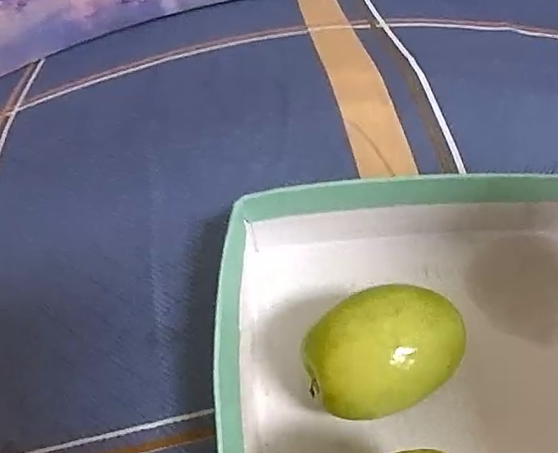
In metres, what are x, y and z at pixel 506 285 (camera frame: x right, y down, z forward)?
(0.085, 0.020, 0.177)

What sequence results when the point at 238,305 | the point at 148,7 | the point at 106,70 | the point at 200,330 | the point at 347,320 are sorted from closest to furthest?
the point at 347,320
the point at 238,305
the point at 200,330
the point at 106,70
the point at 148,7

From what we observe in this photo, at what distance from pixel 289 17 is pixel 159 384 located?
0.803ft

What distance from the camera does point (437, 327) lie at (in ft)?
0.450

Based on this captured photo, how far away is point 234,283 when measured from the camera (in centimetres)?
16.3

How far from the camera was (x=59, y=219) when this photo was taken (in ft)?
0.749

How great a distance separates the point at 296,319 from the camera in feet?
0.581

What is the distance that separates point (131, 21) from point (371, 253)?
0.885 feet

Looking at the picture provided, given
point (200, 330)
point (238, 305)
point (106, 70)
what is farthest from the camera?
point (106, 70)

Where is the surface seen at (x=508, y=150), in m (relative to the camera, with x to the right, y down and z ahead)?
(0.103, -0.040, 0.220)

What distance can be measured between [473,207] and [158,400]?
0.448 ft

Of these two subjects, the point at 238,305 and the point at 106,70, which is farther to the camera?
the point at 106,70

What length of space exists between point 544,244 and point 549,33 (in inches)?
7.81

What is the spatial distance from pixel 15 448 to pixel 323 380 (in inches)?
4.96

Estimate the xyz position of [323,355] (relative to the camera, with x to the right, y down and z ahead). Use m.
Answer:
(0.012, 0.035, 0.135)

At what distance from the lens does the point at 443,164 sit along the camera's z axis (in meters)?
0.217

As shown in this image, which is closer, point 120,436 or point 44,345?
point 120,436

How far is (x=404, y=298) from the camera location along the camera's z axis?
0.141 m

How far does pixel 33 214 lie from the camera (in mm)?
234

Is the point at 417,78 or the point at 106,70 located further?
the point at 106,70

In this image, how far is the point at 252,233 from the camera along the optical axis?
0.617ft

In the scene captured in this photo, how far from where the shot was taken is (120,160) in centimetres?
24.5

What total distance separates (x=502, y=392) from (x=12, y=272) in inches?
8.40
